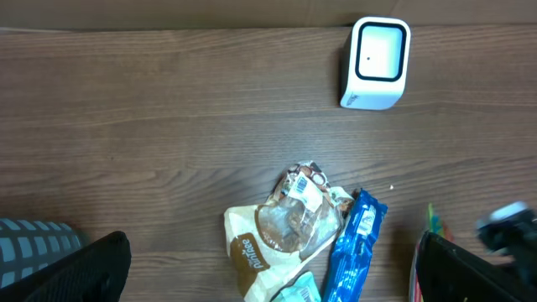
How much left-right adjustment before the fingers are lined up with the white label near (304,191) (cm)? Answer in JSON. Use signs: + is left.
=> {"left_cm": -5.1}
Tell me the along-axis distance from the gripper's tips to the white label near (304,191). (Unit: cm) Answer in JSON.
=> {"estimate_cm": 26.0}
